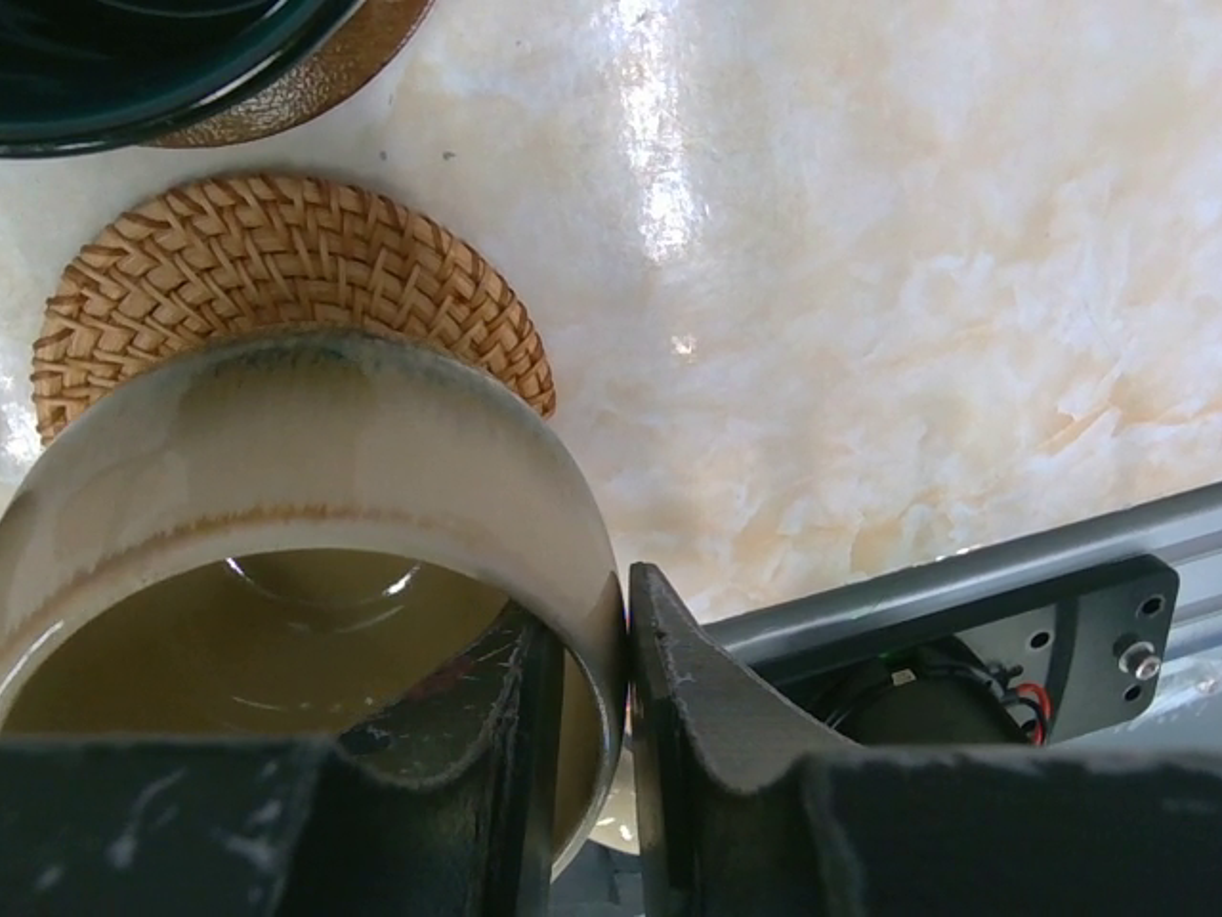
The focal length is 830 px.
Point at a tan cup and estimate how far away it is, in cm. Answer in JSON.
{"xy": [283, 520], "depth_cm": 9.1}
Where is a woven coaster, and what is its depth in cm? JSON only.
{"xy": [251, 253], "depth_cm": 16.2}
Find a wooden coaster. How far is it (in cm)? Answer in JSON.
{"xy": [363, 46], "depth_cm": 14.8}
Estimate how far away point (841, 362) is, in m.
0.210
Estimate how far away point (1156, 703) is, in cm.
30.3
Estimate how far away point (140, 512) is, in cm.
9.1
